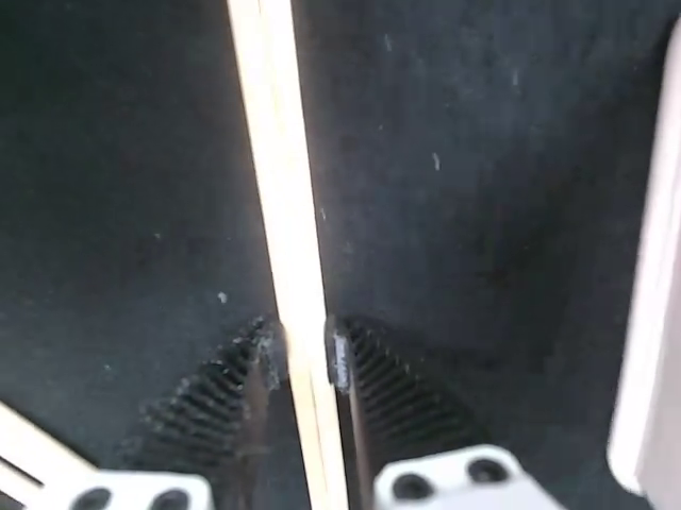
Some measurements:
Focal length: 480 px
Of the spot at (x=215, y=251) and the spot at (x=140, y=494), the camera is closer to the spot at (x=140, y=494).
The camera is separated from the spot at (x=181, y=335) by thirteen centimetres.
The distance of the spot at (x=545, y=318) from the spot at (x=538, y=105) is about five centimetres.
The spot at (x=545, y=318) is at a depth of twelve centimetres.
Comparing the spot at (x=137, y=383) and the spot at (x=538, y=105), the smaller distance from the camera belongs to the spot at (x=538, y=105).
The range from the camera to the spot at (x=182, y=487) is seven centimetres.
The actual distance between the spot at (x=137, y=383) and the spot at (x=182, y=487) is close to seven centimetres.
